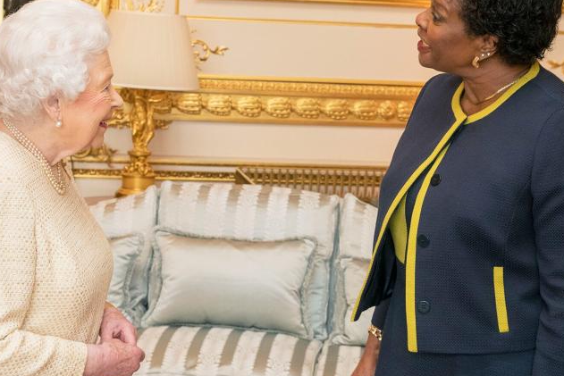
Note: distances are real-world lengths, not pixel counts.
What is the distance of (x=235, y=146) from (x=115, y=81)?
1.14 metres

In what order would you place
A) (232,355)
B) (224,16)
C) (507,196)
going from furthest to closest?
(224,16), (232,355), (507,196)

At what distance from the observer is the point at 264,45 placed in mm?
5789

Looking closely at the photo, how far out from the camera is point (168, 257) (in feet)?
13.2

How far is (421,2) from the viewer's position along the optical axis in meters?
5.75

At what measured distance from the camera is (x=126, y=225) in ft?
13.7

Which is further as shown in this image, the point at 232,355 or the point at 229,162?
the point at 229,162

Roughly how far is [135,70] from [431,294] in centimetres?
328

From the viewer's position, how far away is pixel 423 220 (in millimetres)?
1980

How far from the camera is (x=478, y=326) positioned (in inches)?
76.1

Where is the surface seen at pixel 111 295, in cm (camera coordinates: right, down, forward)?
(-68, 43, 408)

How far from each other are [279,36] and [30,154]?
3995mm

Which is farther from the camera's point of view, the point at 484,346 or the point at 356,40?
the point at 356,40

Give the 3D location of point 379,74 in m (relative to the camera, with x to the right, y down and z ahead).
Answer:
(0.56, -0.65, 5.82)

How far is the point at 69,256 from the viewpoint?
189 cm

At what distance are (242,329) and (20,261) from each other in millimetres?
2287

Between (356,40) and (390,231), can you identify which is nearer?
(390,231)

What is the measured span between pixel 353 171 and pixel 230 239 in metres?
1.86

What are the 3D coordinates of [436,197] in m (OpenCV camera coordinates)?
(0.30, 0.02, 1.97)

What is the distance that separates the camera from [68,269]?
189 cm

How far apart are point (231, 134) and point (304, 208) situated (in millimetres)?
1799

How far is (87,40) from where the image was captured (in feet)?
6.25

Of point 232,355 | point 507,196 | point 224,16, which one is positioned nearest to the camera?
point 507,196
